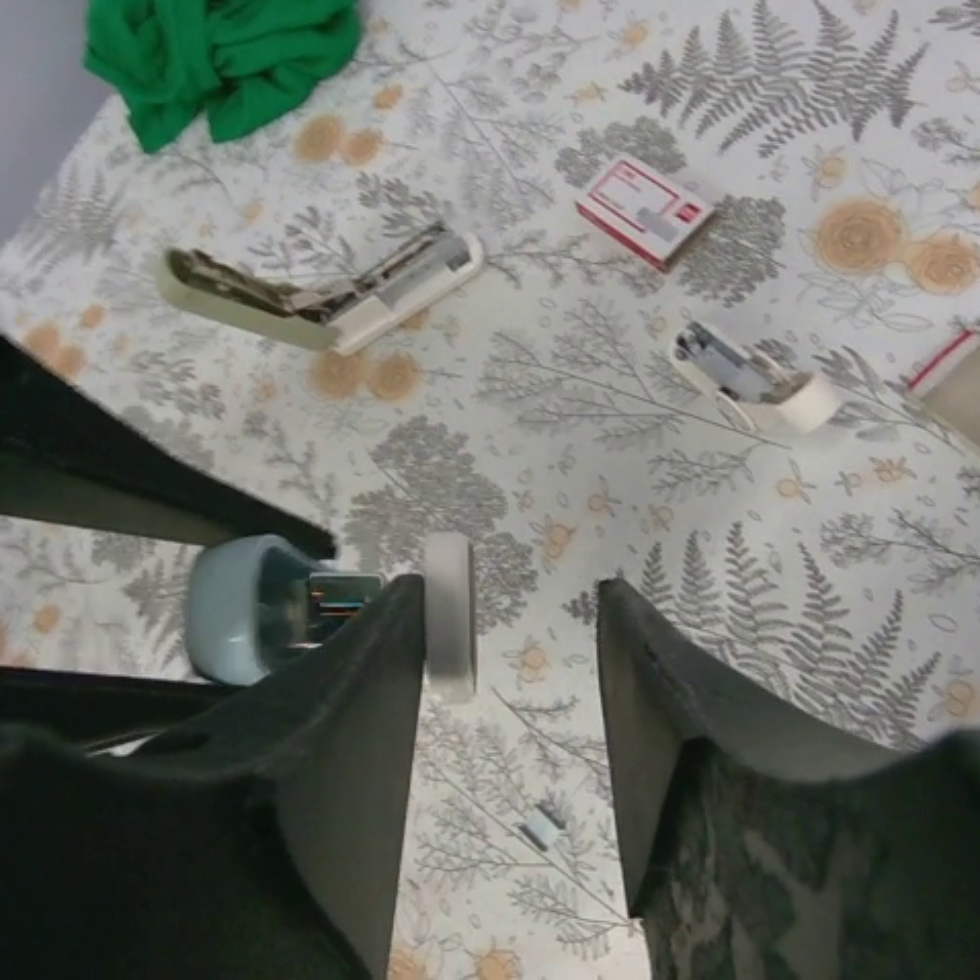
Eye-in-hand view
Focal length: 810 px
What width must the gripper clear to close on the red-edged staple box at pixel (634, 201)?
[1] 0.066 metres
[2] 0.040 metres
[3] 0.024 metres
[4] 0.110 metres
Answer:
2
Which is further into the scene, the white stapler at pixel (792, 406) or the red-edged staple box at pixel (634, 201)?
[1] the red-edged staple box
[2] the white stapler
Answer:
1
